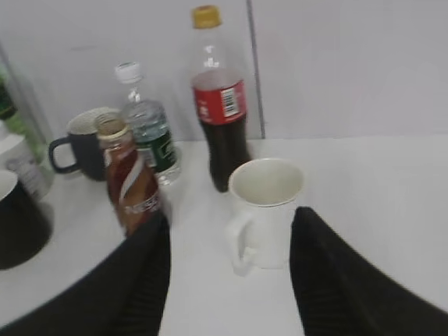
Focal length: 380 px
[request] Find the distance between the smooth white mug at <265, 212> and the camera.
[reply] about 364 millimetres
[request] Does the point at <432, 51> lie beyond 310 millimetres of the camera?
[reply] yes
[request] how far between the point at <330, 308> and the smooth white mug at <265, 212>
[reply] about 282 millimetres
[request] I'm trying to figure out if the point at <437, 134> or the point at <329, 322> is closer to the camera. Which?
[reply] the point at <329, 322>
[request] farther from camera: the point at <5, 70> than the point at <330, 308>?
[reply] yes
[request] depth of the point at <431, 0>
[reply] about 447 millimetres
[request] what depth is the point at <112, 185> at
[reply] about 426 millimetres
